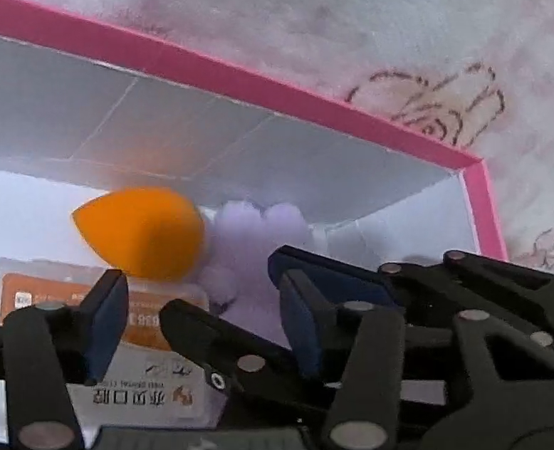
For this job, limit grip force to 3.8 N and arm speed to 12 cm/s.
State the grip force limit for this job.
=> 3.8 N
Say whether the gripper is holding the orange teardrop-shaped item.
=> No, it isn't.
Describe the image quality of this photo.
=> The picture is somewhat soft and grainy, with fine details blurred.
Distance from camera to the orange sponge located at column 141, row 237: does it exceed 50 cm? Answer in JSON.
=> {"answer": false}
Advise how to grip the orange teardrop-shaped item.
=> Close the fingers gently around its rounded middle, as it looks soft and could be squashed.
